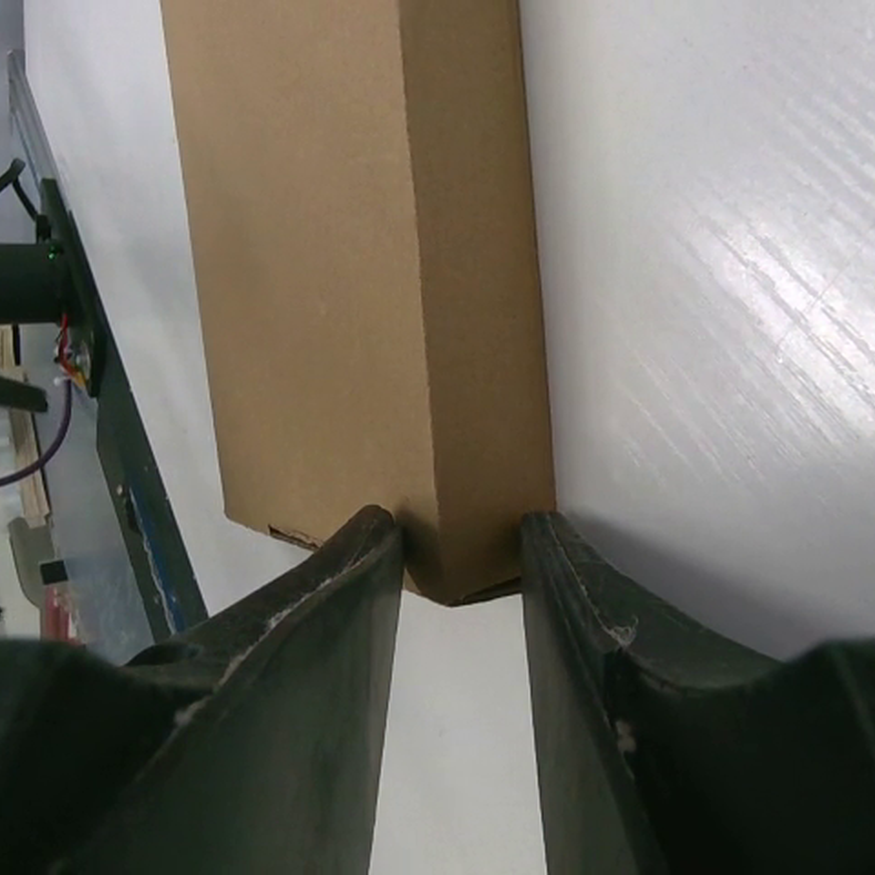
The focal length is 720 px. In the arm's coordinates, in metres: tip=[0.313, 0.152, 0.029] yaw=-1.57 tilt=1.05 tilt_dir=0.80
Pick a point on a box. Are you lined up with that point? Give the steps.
Box: pixel (356, 132)
Spot straight below the gripper: (462, 521)
Offset right in the picture ≈ -0.023 m
Offset up in the picture ≈ 0.078 m
Picture right, in the arm's axes = (cos(yaw), sin(yaw)) = (cos(-1.57), sin(-1.57)) = (0.001, -1.000)
Picture up, in the arm's axes = (-sin(yaw), cos(yaw)) = (1.000, 0.001)
Move = offset right × picture right + offset up × picture up = -0.023 × (0.001, -1.000) + 0.078 × (1.000, 0.001) = (0.078, 0.023) m
Target = tip + move = (0.313, 0.152) + (0.078, 0.023) = (0.391, 0.175) m
Length of the move = √(0.078² + 0.023²) = 0.081 m
Lined up (within 0.02 m)? 0.081 ≥ 0.02, so no
